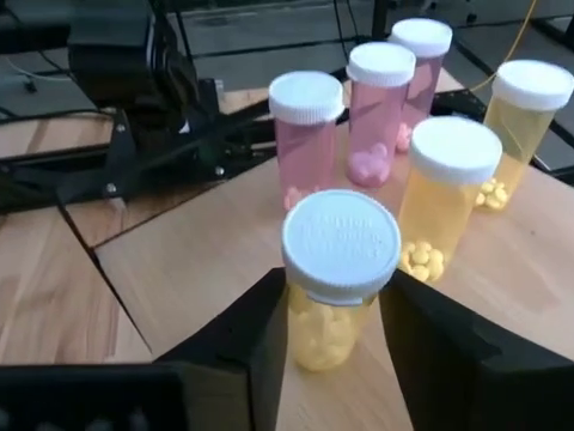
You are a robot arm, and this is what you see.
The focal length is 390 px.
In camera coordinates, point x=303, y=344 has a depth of 11.4 cm.
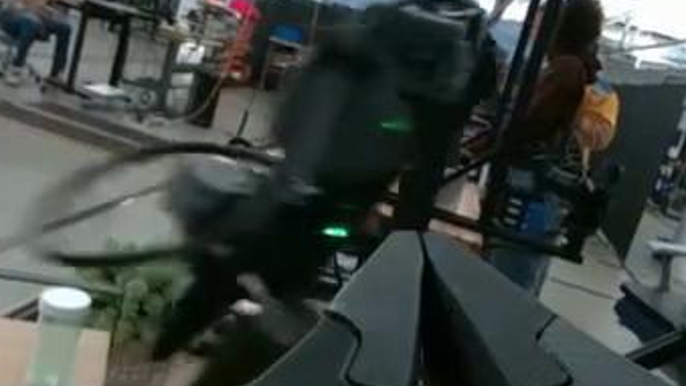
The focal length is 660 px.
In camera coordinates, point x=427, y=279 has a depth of 8.7 cm.
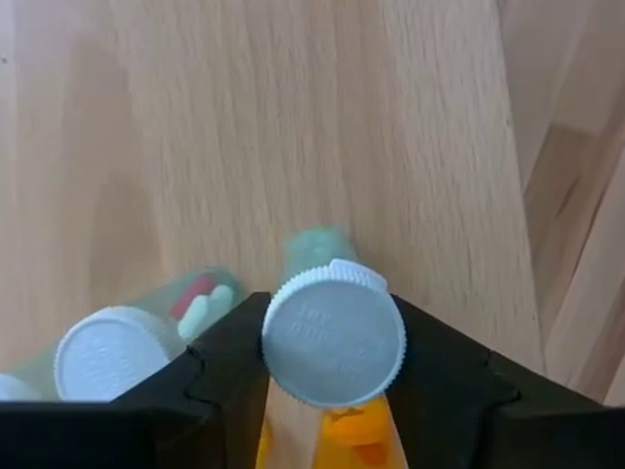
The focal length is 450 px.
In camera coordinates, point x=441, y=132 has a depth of 13.5 cm.
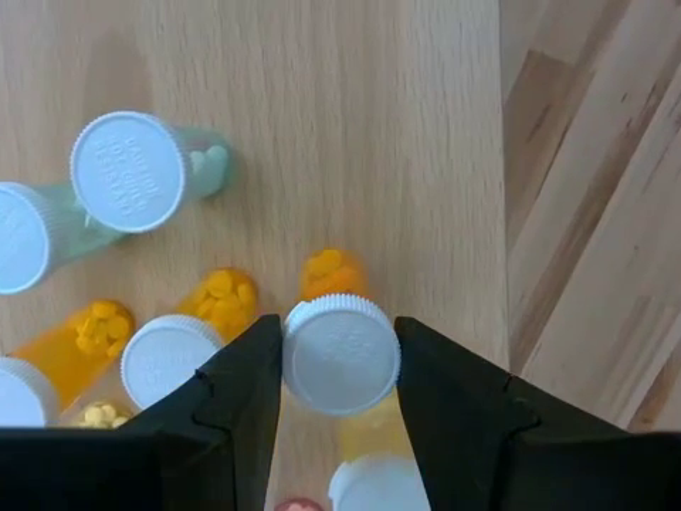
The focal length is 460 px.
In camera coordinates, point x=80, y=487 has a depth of 3.3 cm.
